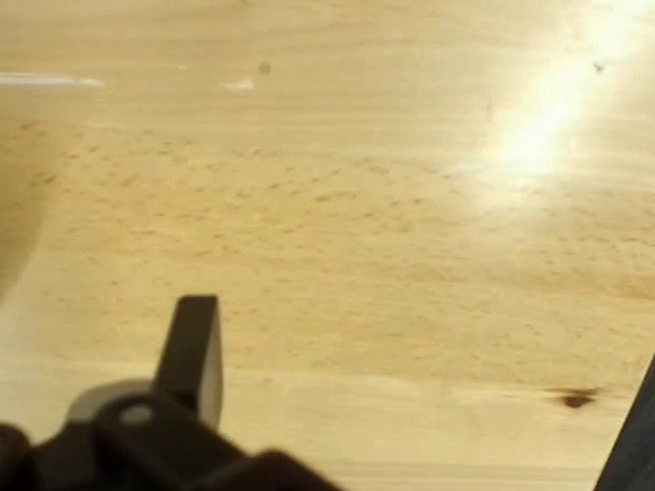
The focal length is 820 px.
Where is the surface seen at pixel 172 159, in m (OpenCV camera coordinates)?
(-0.051, -0.028, 0.269)

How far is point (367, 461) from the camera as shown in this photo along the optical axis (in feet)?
1.091

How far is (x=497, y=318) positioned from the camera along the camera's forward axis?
1.022 feet

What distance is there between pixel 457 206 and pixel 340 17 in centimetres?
7.8

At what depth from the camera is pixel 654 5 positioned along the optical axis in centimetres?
26.8

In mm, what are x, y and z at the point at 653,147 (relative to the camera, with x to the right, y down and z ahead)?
(114, -34, 290)

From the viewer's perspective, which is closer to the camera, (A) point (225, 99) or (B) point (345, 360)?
(A) point (225, 99)

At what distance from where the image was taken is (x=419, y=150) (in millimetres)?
279

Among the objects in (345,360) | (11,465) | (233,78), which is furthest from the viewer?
(345,360)

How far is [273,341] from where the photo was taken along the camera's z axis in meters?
0.303

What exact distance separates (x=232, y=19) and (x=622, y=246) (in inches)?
6.44

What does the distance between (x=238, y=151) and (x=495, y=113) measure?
8.6cm

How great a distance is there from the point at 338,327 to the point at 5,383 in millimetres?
123

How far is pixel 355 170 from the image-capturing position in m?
0.279

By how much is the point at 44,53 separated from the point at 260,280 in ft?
0.335

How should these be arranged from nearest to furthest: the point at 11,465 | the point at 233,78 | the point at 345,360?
1. the point at 11,465
2. the point at 233,78
3. the point at 345,360

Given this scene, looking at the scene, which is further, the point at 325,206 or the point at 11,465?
the point at 325,206

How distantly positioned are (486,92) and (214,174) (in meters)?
0.094

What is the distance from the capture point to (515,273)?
30.4 cm

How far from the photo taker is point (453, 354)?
0.316 metres

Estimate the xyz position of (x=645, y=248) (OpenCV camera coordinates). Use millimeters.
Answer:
(119, 1, 307)

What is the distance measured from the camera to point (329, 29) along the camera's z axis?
0.848 feet
